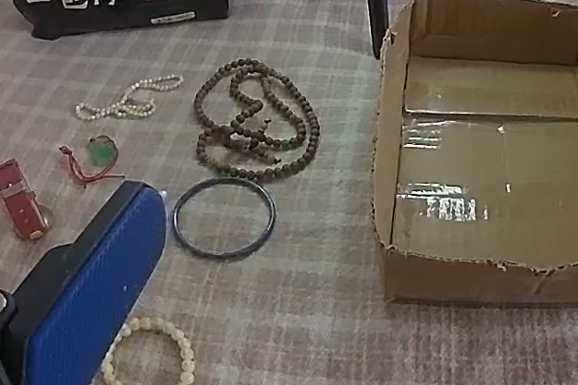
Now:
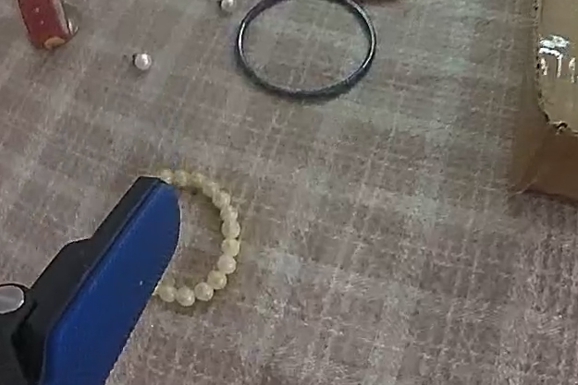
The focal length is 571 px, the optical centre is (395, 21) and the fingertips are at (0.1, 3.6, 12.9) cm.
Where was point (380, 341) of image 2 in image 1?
out of view
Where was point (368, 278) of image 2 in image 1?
[288, 375]
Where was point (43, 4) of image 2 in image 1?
[25, 207]
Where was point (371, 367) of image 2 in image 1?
out of view
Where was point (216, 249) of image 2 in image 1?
[178, 369]
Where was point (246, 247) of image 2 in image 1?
[199, 365]
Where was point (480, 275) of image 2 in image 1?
[369, 363]
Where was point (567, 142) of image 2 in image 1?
[400, 260]
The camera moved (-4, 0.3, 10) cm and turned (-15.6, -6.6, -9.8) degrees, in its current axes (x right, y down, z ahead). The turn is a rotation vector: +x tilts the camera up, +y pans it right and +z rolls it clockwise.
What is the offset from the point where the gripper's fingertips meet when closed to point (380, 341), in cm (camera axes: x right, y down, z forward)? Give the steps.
Same point in image 1: out of view, so can't triangulate
Depth by eye ≈ 19.7 cm
Right of the camera ≈ -0.6 cm
Down from the camera ≈ 12.5 cm
From the fingertips = (right, down, depth) - fingertips = (-0.6, 12.5, 19.7) - (0.1, 3.6, 12.9) = (-0.7, 8.9, 6.8) cm
Is that point where the fingertips would close? no
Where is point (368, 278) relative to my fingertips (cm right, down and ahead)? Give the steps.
Same point in image 1: (288, 375)
Lens distortion: too large to triangulate
Depth by eye ≈ 21.4 cm
Right of the camera ≈ -1.1 cm
Down from the camera ≈ 10.4 cm
From the fingertips = (right, down, depth) - fingertips = (-1.1, 10.4, 21.4) - (0.1, 3.6, 12.9) = (-1.2, 6.8, 8.5) cm
Is that point where the fingertips would close? no
